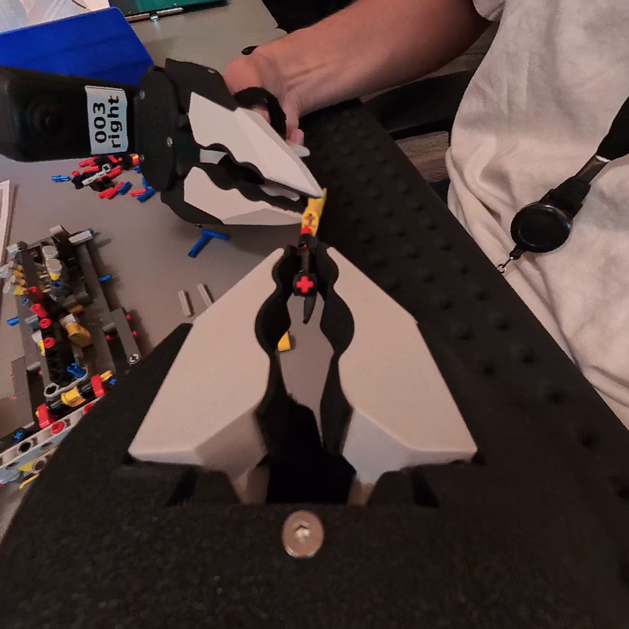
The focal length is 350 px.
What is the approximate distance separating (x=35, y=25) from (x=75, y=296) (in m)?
0.30

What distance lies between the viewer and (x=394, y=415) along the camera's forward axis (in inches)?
2.87

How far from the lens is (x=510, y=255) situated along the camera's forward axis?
23.3 centimetres

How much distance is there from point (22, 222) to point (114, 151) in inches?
6.36

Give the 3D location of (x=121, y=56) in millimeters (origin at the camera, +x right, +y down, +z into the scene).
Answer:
(-215, -289, 365)

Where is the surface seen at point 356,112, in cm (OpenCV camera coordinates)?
(4.3, -20.8, 34.3)

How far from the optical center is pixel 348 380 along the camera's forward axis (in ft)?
0.26

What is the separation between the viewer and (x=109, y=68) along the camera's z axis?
1.208ft

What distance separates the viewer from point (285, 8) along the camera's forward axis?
2.747 feet

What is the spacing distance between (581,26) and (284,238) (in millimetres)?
221

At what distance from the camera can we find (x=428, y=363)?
85mm

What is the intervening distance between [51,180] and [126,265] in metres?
0.17

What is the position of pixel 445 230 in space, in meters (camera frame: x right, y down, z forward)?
(0.092, -0.060, 0.242)

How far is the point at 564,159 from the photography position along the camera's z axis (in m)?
0.22

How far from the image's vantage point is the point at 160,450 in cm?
6.6

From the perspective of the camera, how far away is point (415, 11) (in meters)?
0.31

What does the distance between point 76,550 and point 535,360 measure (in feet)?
0.67

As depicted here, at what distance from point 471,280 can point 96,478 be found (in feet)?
0.70
